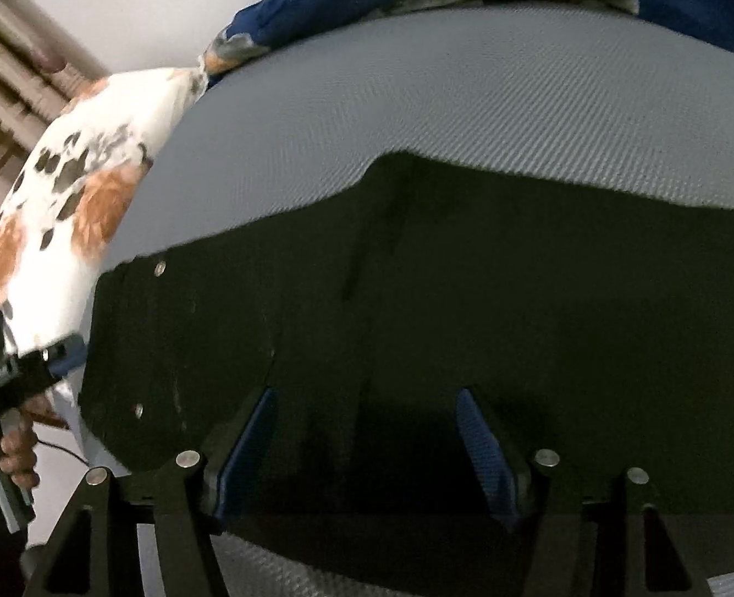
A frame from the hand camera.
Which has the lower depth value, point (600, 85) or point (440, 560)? point (440, 560)
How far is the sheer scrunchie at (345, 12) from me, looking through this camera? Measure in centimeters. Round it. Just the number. no sheer scrunchie in view
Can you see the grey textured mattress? yes
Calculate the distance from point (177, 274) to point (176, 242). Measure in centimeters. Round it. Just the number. 10
